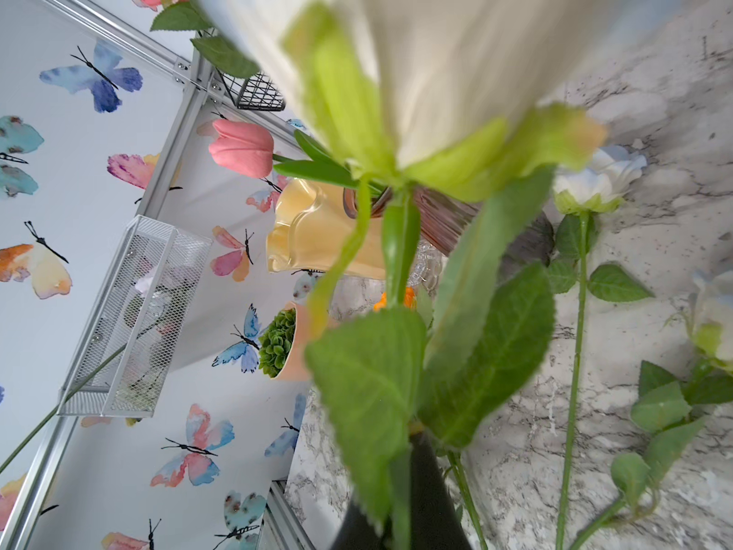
Question: Could you check if the spot at pixel 649,350 is closer to the camera than 4 in? (yes/no)
Answer: No.

Question: What's farther from the viewpoint: the spot at pixel 187,181 or the spot at pixel 117,320?
Answer: The spot at pixel 187,181.

Question: depth of the spot at pixel 246,379 relative to the spot at pixel 623,433, how much more
(in inches)
Answer: Approximately 19.0 in.

Question: So which is further, the spot at pixel 517,441 or the spot at pixel 133,125?
Answer: The spot at pixel 133,125.

Question: How long would a straight line from the spot at pixel 133,125 to the spot at pixel 649,350 be? (in inches)
Answer: Approximately 33.0 in.

